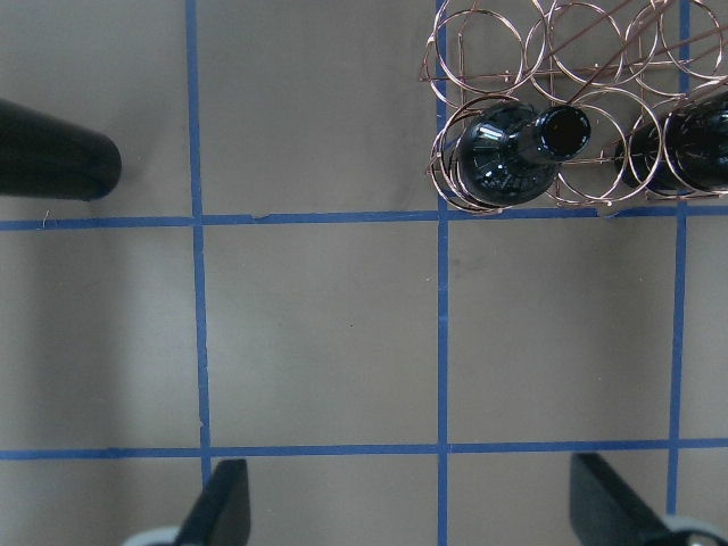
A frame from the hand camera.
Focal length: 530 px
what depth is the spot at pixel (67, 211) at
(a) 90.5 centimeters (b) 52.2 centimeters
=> b
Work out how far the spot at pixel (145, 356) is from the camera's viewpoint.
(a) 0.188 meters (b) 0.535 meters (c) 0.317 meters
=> b
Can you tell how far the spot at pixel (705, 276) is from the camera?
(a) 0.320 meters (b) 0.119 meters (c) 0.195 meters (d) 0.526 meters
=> d
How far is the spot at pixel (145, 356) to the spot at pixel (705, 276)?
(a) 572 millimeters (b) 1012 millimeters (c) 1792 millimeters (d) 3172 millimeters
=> a
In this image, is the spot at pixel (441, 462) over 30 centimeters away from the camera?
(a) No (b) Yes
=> b
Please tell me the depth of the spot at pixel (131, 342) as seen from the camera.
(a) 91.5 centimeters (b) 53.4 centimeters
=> b
